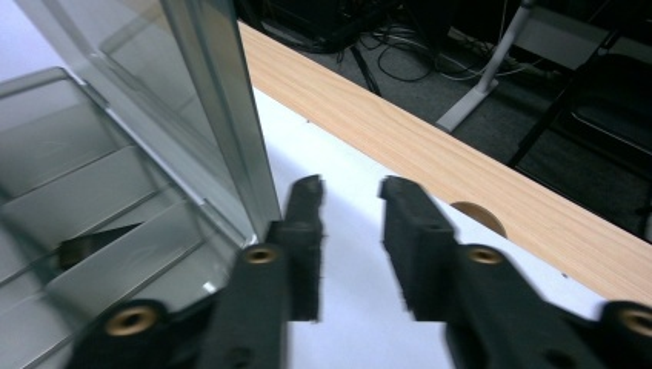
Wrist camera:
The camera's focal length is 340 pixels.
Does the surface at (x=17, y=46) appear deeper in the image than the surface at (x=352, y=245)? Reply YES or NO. YES.
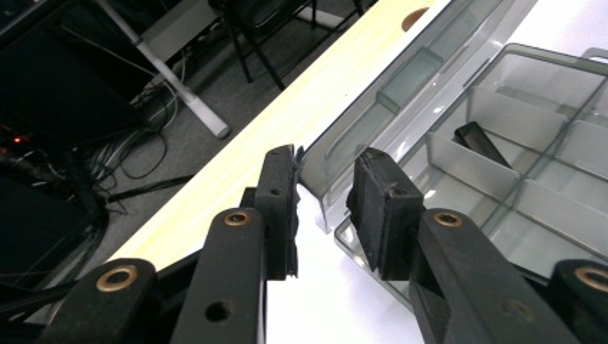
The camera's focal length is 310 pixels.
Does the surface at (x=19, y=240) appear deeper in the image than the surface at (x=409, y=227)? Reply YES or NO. YES.
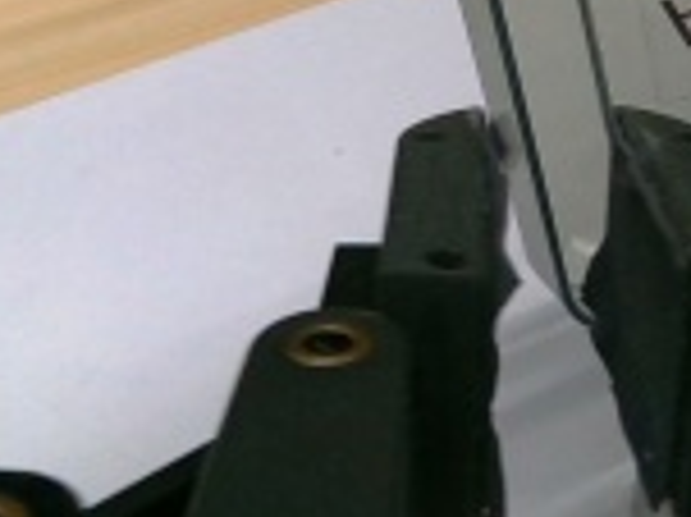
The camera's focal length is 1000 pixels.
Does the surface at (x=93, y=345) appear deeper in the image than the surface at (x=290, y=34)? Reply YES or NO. NO.
